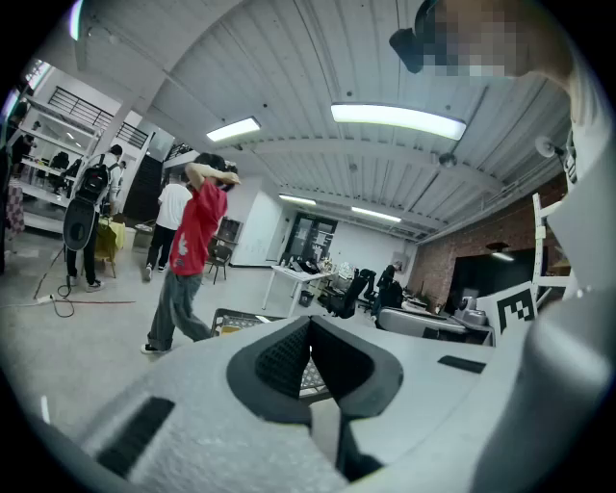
Prompt: Compute the depth of the spot at pixel <270, 168> in camera coordinates.
(A) 349 cm
(B) 209 cm
Response: A

Prompt: Would you say the spot at pixel <252, 255> is behind the spot at pixel <394, 155>, depth-wise, from the camera's view?
(A) Yes
(B) No
Response: A

Prompt: Calculate the distance from the spot at pixel <328, 216> to the spot at pixel <270, 168>.
(A) 1070 cm
(B) 239 cm
(C) 113 cm
(D) 505 cm
Response: B

Prompt: From this vantage point, how far off is the spot at pixel <264, 272>?
(A) 926 cm
(B) 461 cm
Response: B

Prompt: I'm trying to figure out if the spot at pixel <328, 216> or the spot at pixel <242, 209> is closer to the camera. Which?
(A) the spot at pixel <328, 216>
(B) the spot at pixel <242, 209>
Response: B

Prompt: Give the 3D distance separating the spot at pixel <242, 209> and the spot at pixel <261, 170>.
(A) 29 cm
(B) 125 cm
(C) 61 cm
(D) 14 cm
Response: B

Prompt: For this image, determine the depth of the spot at pixel <261, 170>.
(A) 374 cm
(B) 683 cm
(C) 204 cm
Response: A

